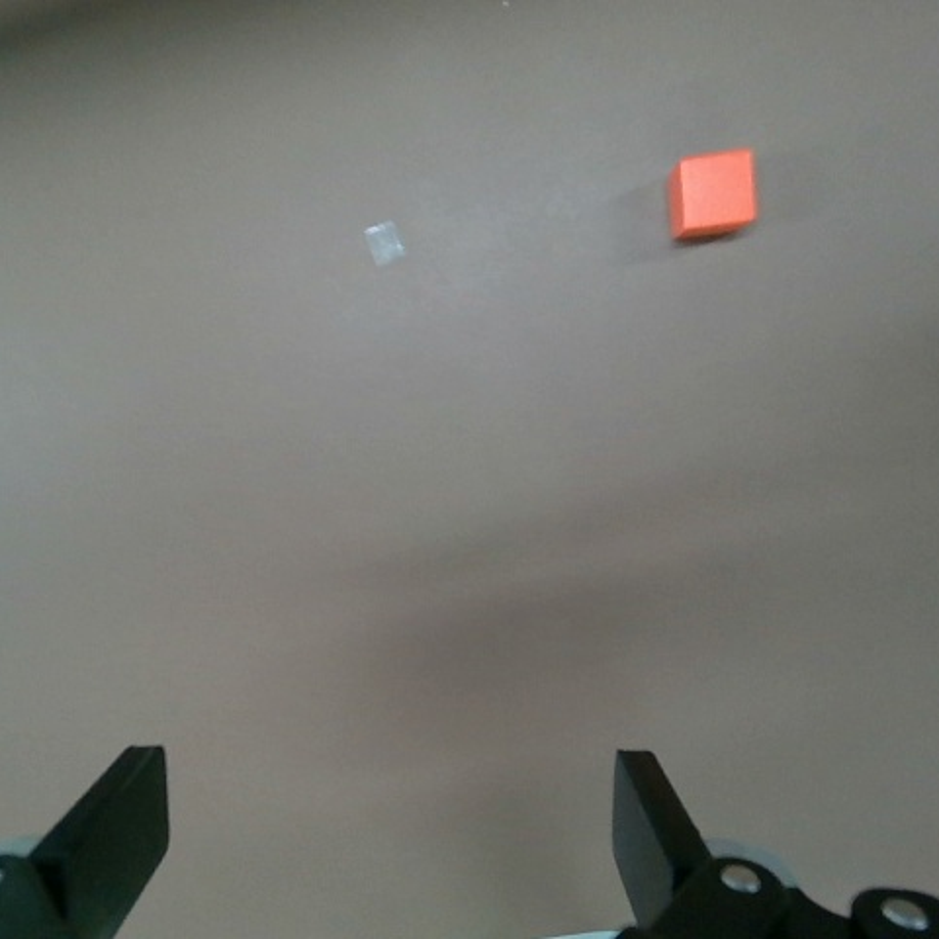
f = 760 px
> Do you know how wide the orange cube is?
approx. 5.6 cm
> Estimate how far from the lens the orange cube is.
approx. 52.2 cm
